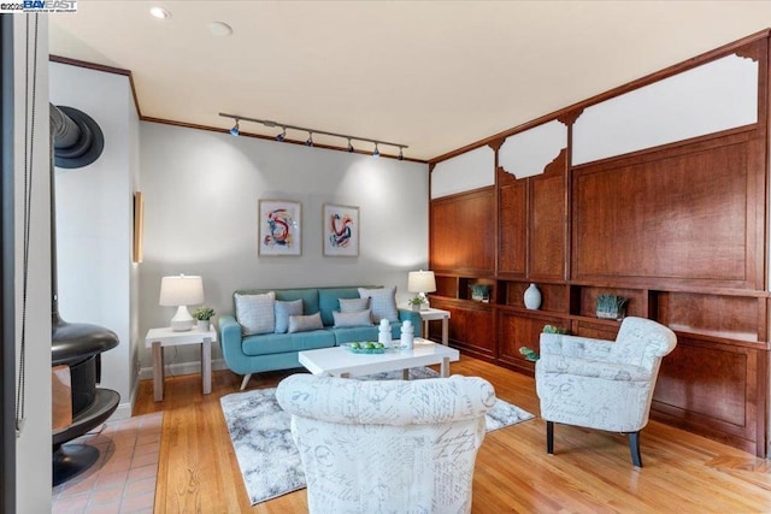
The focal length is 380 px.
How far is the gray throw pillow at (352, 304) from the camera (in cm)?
448.2
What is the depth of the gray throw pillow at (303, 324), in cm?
397.9
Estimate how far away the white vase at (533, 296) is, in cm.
403.5
